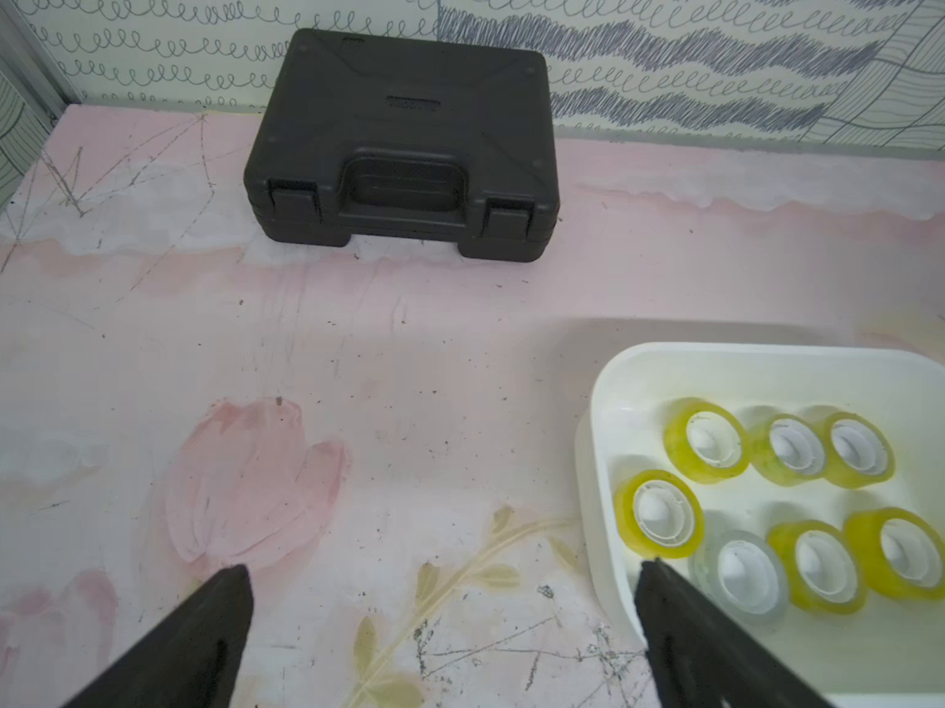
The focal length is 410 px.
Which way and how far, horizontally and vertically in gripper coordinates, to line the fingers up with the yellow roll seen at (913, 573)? Right: 28.8cm, down: 13.8cm.
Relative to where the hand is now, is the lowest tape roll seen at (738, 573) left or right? Right.
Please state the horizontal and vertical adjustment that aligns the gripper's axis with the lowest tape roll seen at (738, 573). Right: 17.6cm, down: 13.2cm.
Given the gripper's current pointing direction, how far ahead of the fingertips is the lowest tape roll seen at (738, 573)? 10.2cm.
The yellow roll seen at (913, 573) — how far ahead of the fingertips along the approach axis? 10.6cm.
